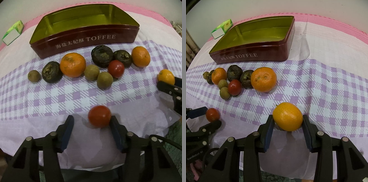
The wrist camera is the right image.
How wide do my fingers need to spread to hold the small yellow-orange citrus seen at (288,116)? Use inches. 1.6 in
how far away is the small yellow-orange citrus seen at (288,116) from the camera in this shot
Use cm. 9.9 cm
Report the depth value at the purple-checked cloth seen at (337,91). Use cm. 14.8 cm
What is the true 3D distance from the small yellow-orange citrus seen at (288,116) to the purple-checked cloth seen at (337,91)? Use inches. 4.3 in
